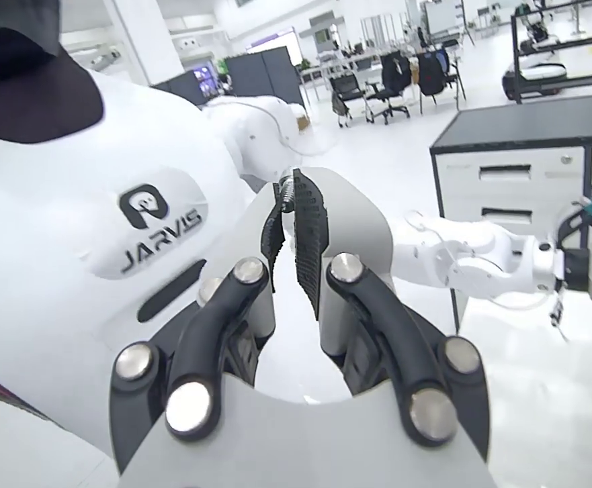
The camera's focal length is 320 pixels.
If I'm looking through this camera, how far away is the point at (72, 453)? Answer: About 60.4 inches.
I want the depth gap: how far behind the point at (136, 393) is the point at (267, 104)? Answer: About 12.9 inches.
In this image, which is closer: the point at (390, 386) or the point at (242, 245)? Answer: The point at (390, 386).
